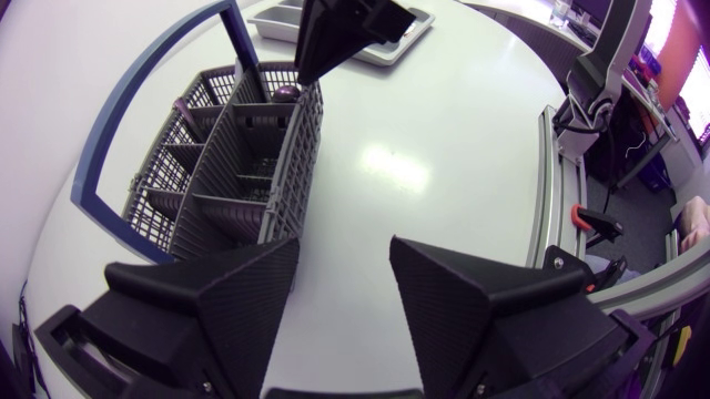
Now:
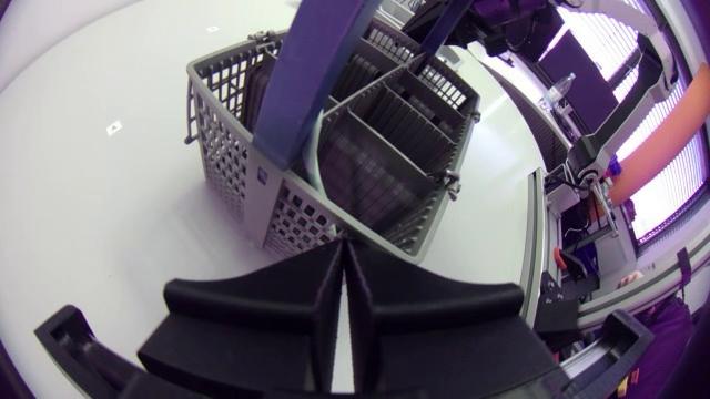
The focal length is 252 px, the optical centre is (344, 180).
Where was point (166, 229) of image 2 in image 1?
hidden
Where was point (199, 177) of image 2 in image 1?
hidden
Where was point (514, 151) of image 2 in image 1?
[515, 94]
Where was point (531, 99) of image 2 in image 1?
[540, 19]
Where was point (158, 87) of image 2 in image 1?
hidden
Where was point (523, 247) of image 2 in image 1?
[531, 215]
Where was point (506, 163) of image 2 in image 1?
[502, 114]
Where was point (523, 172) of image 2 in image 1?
[529, 116]
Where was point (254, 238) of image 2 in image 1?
hidden
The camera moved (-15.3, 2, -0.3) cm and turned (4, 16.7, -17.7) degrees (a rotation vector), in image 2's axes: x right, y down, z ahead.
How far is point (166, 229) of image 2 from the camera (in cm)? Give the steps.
Same point in image 1: hidden, so can't triangulate
Depth ≈ 16.3 cm
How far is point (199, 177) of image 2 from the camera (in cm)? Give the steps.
Same point in image 1: hidden, so can't triangulate
Depth ≈ 19.7 cm
